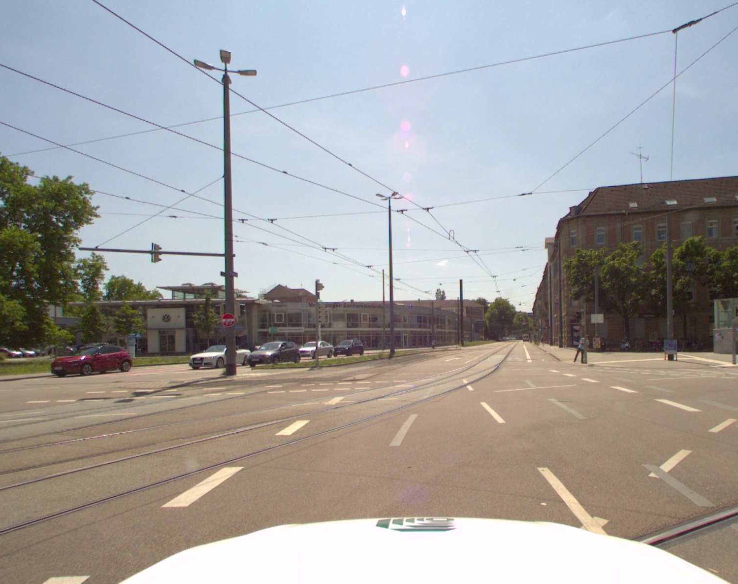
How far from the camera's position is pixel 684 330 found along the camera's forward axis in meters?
50.2

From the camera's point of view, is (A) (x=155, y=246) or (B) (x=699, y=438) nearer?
(B) (x=699, y=438)

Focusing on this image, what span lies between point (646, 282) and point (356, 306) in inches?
1627

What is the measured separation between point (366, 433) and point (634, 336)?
54.0 meters

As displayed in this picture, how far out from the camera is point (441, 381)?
1707cm

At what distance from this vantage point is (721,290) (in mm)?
43069

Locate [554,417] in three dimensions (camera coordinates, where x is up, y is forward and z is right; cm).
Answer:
(-222, 813, 334)

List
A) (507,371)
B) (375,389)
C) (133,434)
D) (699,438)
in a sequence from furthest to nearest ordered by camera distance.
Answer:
1. (507,371)
2. (375,389)
3. (133,434)
4. (699,438)

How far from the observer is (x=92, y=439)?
783cm

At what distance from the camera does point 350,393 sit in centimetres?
1389

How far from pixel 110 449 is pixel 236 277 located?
15.6 m

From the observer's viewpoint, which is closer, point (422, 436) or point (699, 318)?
point (422, 436)

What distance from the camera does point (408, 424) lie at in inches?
320

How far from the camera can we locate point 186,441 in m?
7.48

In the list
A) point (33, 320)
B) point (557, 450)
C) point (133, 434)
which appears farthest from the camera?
point (33, 320)

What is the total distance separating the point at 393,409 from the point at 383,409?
225 millimetres

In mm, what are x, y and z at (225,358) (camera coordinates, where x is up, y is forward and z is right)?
(-4024, 29179, -8448)

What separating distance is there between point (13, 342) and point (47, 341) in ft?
8.96

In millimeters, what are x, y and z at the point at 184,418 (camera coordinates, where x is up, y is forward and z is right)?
(-2535, 9777, -3671)

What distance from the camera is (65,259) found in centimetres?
4686

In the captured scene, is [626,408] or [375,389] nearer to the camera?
[626,408]

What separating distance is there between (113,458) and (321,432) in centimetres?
291

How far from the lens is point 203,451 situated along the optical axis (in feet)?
22.0
